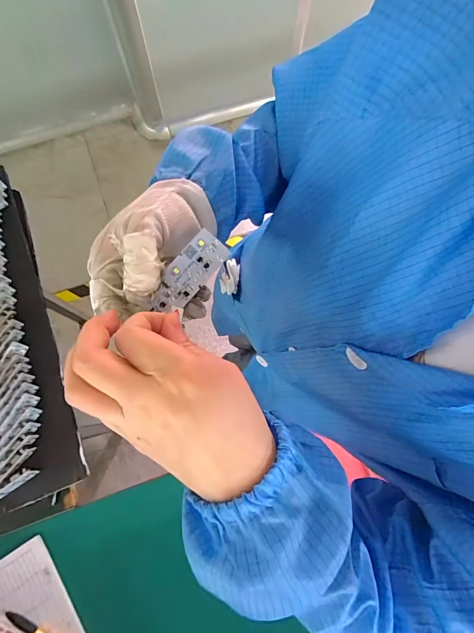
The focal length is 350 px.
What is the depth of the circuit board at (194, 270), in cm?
22.9
